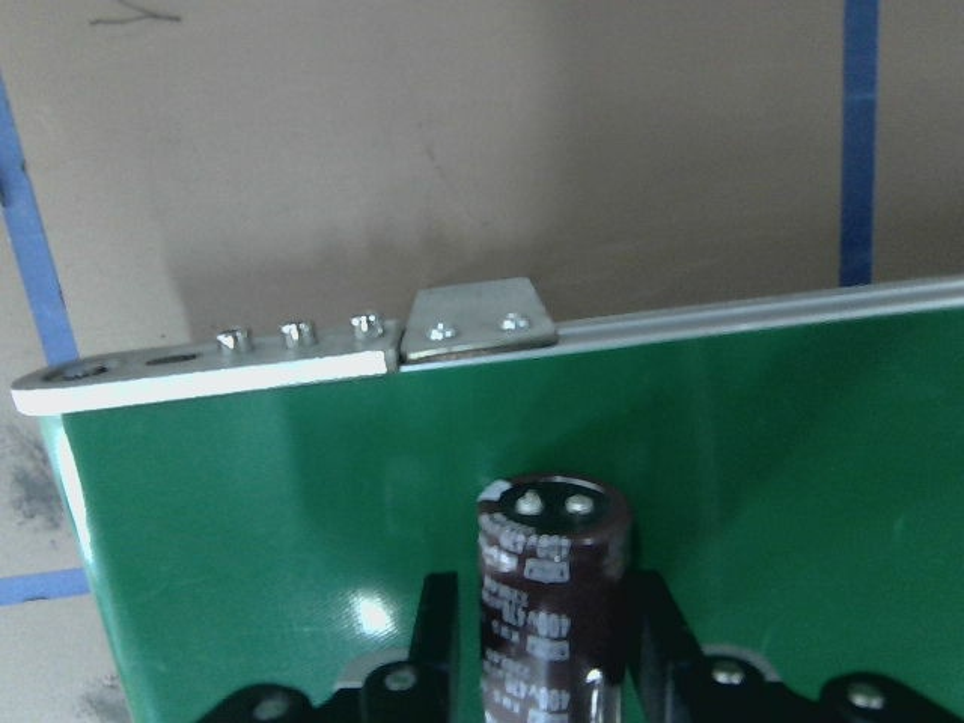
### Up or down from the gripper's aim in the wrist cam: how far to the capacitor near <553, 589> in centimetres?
1.8 cm up

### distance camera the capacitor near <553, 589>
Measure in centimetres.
13.1 cm

